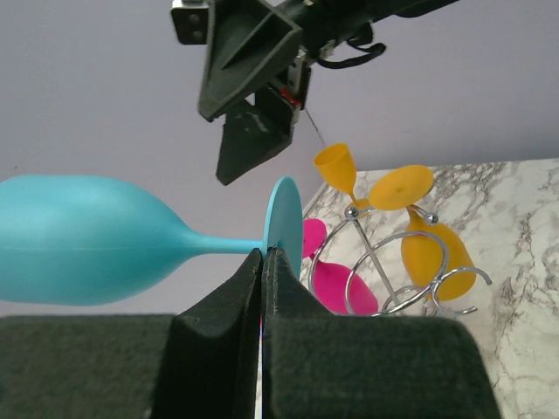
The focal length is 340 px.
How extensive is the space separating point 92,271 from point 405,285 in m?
0.545

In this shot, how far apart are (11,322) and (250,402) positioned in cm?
5.6

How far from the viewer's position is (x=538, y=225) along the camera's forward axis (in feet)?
1.832

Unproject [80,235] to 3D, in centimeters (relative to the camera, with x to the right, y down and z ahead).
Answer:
(-10.0, 1.0, 16.8)

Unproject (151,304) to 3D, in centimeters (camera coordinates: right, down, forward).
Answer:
(-26.3, 18.1, 68.3)

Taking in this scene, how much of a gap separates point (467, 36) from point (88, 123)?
707 millimetres

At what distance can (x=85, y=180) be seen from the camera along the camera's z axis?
19.1cm

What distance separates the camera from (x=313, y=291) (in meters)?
0.482

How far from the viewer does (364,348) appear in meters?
0.032

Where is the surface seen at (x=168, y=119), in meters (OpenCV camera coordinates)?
(-0.234, -0.194, 0.695)

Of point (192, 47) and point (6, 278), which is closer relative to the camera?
point (6, 278)

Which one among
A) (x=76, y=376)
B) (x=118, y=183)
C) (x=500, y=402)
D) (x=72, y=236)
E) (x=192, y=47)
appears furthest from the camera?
(x=192, y=47)

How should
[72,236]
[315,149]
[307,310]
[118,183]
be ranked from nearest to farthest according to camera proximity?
[307,310], [72,236], [118,183], [315,149]

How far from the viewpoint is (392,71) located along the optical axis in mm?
757

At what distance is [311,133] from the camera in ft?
3.264

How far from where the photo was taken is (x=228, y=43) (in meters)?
0.223

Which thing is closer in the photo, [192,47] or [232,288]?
[232,288]

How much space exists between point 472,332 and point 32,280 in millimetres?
526

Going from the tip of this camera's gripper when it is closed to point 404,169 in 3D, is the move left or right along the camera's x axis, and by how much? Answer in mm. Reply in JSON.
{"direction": "right", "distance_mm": 153}

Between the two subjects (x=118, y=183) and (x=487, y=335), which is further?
(x=487, y=335)

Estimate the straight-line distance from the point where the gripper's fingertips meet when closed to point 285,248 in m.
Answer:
0.021

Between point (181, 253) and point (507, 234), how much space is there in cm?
58.7

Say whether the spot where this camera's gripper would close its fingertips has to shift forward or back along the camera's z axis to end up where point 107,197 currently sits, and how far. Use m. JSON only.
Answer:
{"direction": "forward", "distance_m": 0.030}

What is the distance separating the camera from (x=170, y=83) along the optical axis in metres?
0.696

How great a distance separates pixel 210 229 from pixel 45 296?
1.926ft

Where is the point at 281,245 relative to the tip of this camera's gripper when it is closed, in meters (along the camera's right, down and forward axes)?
(0.007, -0.003, 0.014)

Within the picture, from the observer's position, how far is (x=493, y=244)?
57.4 centimetres
